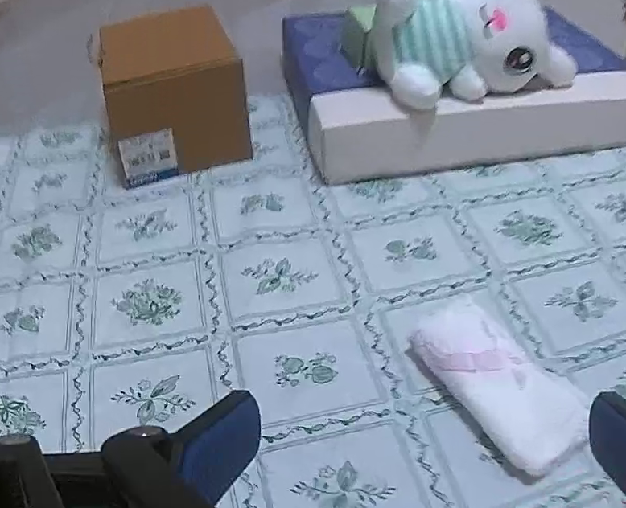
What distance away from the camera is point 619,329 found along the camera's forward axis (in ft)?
1.23

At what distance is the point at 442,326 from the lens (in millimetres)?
353

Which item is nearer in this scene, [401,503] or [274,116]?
[401,503]

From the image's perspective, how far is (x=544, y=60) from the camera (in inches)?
19.33

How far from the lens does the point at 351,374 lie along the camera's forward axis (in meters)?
0.36

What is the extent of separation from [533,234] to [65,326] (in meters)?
0.36

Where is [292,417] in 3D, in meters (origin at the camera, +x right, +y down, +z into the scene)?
(-0.014, 0.095, 0.343)

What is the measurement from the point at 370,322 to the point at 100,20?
0.71 m

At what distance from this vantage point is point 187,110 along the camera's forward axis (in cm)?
49.7

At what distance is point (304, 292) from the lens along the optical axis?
1.376 feet

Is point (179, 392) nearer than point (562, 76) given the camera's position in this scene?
Yes

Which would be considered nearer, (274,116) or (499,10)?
(499,10)

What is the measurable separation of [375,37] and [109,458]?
1.522 feet

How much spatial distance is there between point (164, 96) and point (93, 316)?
190 mm

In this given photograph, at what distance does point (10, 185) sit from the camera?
1.751ft

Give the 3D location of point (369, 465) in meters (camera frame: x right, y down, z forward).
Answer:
(0.028, 0.117, 0.317)

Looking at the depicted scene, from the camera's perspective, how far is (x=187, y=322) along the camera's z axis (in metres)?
0.40

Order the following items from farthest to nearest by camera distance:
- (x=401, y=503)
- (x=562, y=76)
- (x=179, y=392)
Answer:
(x=562, y=76), (x=179, y=392), (x=401, y=503)

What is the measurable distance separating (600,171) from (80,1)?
893 millimetres

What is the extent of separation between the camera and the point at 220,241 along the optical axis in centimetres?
46.3

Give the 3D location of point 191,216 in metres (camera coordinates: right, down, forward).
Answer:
(-0.100, -0.030, 0.486)

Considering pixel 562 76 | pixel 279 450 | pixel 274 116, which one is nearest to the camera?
pixel 279 450

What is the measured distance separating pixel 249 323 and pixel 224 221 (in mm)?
112
